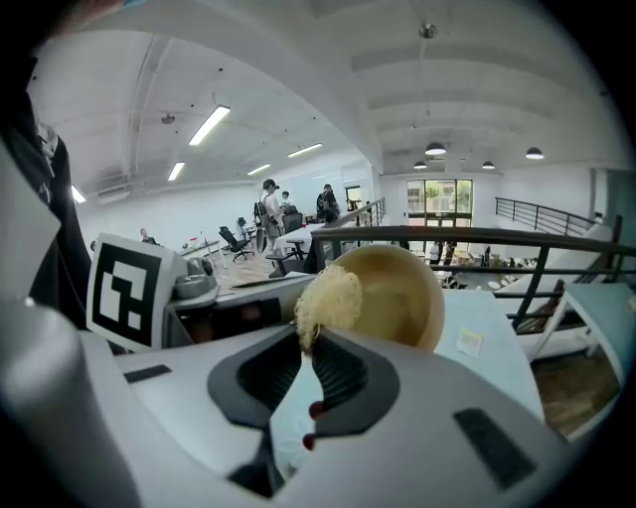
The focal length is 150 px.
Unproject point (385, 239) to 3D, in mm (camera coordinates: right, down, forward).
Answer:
(422, -76, 795)

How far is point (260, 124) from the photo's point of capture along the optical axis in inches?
126.92

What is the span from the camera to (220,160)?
459.7cm

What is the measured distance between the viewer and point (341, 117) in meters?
1.367

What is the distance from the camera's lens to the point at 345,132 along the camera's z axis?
1751mm

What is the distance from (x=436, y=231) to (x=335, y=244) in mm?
596

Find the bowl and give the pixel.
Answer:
(402, 293)

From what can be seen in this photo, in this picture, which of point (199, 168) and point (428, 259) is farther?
point (428, 259)

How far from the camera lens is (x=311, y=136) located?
4.330m

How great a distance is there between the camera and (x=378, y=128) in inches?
144.83

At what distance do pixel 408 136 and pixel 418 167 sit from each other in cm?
120.7

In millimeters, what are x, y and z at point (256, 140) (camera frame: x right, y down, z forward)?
(-1751, -3695, 4077)

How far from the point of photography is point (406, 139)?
410.3 cm

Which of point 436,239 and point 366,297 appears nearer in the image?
point 366,297

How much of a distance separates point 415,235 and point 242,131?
4926mm

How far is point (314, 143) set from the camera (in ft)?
14.585

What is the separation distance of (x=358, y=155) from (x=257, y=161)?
404.2cm

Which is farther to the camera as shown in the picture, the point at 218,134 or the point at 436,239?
the point at 218,134
